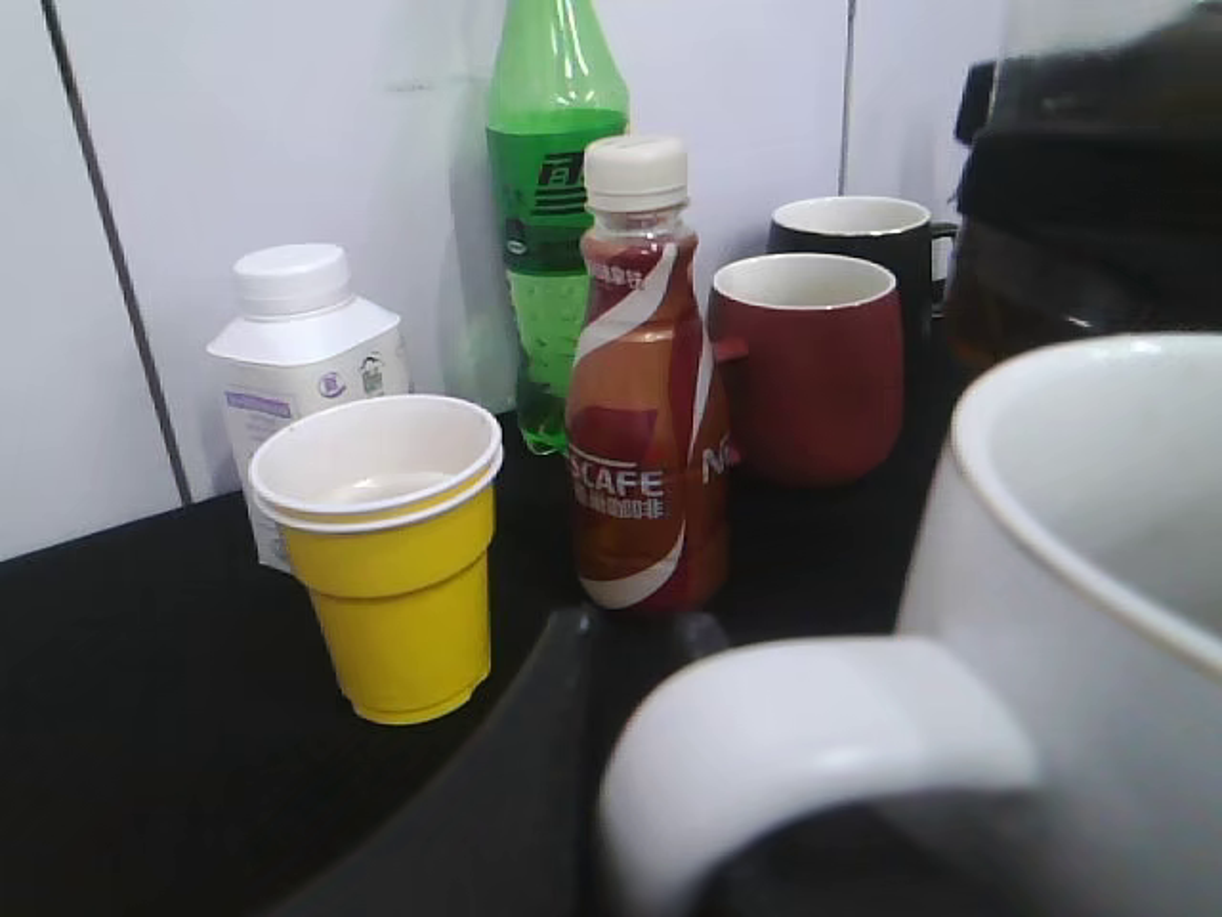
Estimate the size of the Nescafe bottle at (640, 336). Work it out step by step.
True size ≈ 15.2 cm
Endpoints: (624, 136), (662, 612)
Size in pixels = √((662 − 624)² + (612 − 136)²) = 478 px
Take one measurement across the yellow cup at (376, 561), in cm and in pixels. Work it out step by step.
True size ≈ 9.8 cm
Endpoints: (376, 400), (376, 721)
Size in pixels = 721 − 400 = 321 px
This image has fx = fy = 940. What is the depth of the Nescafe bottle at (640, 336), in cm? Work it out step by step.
Depth = focal length × true size / size in pixels = 940 × 15.2 / 478 = 29.9 cm
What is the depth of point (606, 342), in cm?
29.1
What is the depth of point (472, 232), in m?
0.438
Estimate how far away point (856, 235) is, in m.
0.445
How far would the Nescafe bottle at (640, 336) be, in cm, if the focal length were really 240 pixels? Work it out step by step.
Depth = focal length × true size / size in pixels = 240 × 15.2 / 478 = 7.6 cm
